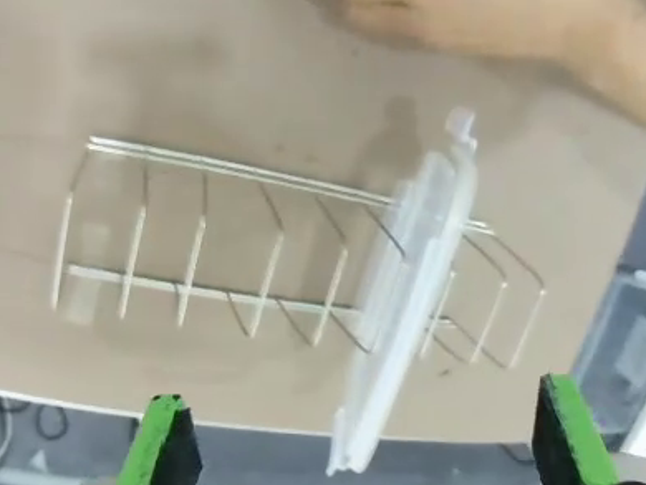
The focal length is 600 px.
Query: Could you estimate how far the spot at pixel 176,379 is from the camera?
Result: approx. 44.4 centimeters
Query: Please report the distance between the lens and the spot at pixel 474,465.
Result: approx. 194.5 centimeters
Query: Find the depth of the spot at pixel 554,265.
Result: approx. 50.1 centimeters
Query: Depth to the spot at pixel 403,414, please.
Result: approx. 51.3 centimeters
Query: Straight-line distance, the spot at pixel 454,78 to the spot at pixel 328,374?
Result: approx. 24.9 centimeters
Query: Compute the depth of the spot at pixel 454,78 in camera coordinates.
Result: approx. 41.8 centimeters
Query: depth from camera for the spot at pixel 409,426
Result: approx. 52.1 centimeters
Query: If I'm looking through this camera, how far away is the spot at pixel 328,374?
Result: approx. 47.5 centimeters
